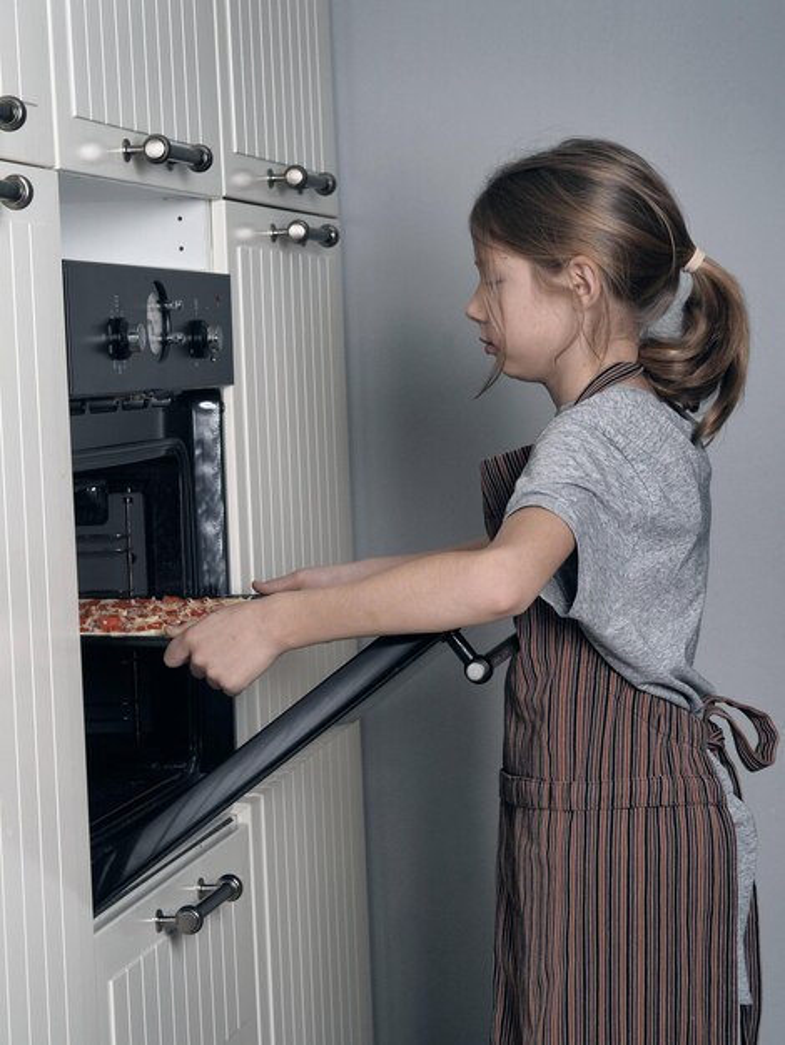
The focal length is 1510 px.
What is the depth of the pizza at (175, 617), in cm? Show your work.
Opposite edges: (78, 603), (250, 599)
True span ≈ 18.6 cm
Apparent span = √((250 − 78)² + (603 − 599)²) = 172 px
Depth = focal length × true span ÷ apparent span = 1510 × 18.6 ÷ 172 = 163.3 cm
